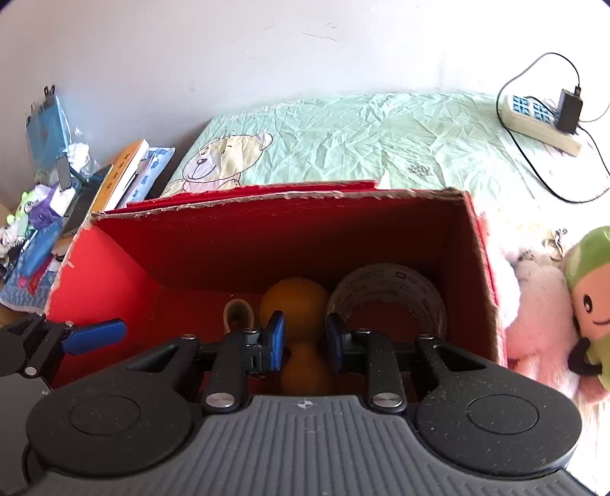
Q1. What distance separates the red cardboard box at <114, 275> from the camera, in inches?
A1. about 8.9 in

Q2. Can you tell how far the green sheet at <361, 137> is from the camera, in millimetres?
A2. about 390 mm

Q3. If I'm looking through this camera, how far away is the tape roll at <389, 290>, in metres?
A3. about 0.217 m

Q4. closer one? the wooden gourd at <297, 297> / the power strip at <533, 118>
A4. the wooden gourd

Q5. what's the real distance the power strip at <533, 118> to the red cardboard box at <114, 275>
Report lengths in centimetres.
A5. about 60.3 cm

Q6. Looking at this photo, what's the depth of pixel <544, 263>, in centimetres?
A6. about 15.9 cm

